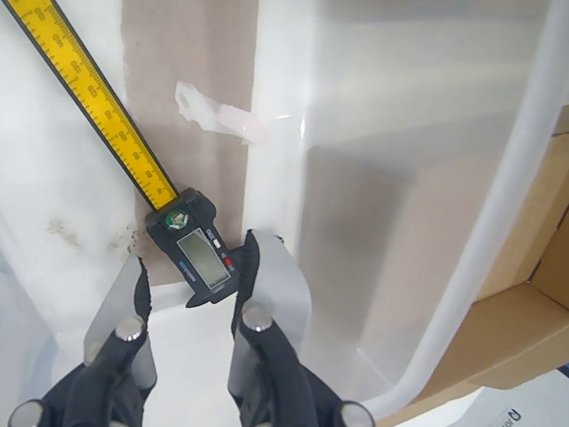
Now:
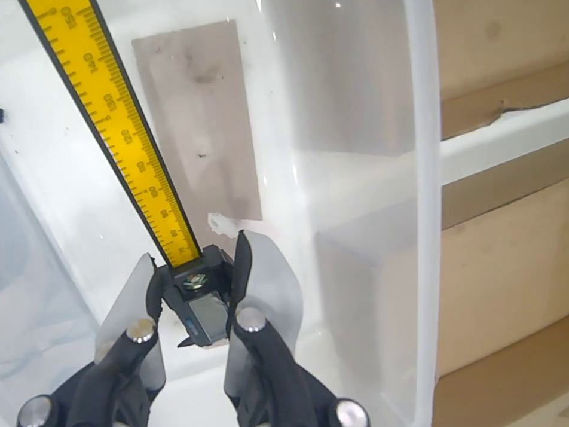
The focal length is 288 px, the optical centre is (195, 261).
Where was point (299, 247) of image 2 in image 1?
[287, 165]
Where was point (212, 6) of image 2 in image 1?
out of view
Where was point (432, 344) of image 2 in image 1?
[460, 290]
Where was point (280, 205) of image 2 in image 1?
[277, 96]
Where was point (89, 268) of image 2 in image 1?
out of view
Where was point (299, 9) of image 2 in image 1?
out of view
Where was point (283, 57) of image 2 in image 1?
out of view
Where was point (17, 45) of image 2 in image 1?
out of view
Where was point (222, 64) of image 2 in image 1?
out of view
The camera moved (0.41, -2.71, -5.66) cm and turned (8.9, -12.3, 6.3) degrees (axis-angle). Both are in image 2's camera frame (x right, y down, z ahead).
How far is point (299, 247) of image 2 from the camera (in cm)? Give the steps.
In image 1: (287, 165)
Lens distortion: small
With the camera's turn undone = (287, 165) rotated by (-8.9, 12.3, -6.3) degrees = (346, 193)
Disparity in y = 193 - 247 = -54 px
Pixels from centre = 193 - 261 = -68 px
Depth = (focal length * move down - pixels from centre * move ahead) / disparity = (288 * (-2.71) - (-68) * (-5.66)) / (-54) = (-780.48 - 384.88) / (-54) = -1165.36 / (-54) = 21.6 cm
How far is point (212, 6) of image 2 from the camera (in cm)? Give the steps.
In image 1: out of view, so can't triangulate
Depth by eye: about 15.0 cm
